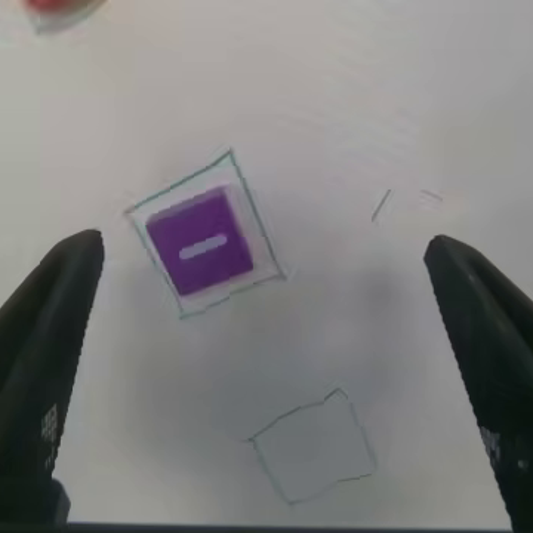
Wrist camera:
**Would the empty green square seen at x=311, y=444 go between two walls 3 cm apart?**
No.

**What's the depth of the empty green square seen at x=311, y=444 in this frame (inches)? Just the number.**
8.6

